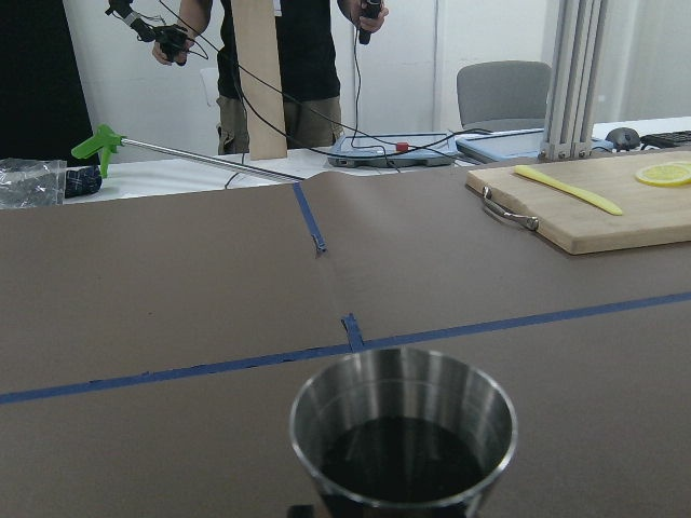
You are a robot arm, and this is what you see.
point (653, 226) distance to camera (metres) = 0.453
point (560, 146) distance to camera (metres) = 0.710
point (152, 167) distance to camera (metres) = 1.244
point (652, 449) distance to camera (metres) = 0.245
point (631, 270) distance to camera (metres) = 0.416
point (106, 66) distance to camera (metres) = 2.294
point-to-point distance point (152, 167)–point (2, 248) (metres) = 0.765
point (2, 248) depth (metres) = 0.521
